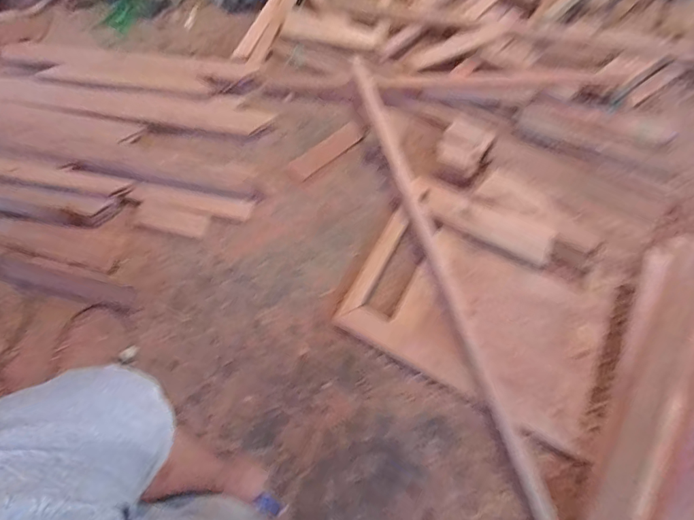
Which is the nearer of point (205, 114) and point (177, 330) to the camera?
point (177, 330)

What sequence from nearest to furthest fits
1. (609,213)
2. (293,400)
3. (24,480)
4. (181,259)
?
1. (24,480)
2. (293,400)
3. (181,259)
4. (609,213)

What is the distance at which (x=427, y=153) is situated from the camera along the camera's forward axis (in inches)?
74.90

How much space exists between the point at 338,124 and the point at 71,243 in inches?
47.02

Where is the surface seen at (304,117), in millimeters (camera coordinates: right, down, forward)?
(-197, -657, 1969)

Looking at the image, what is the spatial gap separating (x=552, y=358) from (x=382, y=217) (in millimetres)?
804

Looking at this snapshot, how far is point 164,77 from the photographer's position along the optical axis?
1.962 metres

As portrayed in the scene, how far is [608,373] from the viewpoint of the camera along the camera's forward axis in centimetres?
156.5

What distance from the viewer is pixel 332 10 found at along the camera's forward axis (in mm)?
2307

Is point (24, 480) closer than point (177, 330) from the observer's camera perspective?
Yes

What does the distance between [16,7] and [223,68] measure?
1.109 metres

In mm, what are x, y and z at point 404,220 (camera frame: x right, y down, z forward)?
(231, -161, 1766)

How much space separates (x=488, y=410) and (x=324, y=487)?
1.917ft

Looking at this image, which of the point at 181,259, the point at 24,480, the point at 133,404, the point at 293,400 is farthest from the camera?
the point at 181,259

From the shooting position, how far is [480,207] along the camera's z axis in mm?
1788

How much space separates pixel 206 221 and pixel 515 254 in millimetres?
1205

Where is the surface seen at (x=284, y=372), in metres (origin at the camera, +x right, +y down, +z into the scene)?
(-0.215, 0.384, 1.495)

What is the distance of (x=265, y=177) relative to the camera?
1.809m

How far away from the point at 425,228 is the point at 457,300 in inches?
12.11

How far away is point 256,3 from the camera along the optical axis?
7.293 ft

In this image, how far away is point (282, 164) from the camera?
185.0 cm

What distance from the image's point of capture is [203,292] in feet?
5.165

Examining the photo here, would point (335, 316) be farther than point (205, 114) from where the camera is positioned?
No
